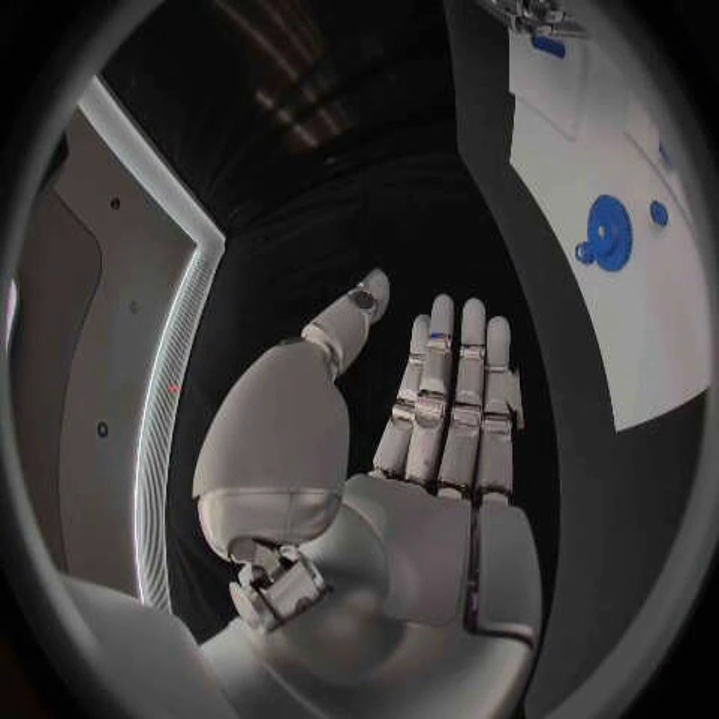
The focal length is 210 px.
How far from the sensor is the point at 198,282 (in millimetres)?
1292

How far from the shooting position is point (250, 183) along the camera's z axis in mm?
1173

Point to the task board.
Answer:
[629,286]

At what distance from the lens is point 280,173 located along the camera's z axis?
114.9 centimetres

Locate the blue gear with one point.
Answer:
[604, 234]

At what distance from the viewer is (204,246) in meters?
1.31
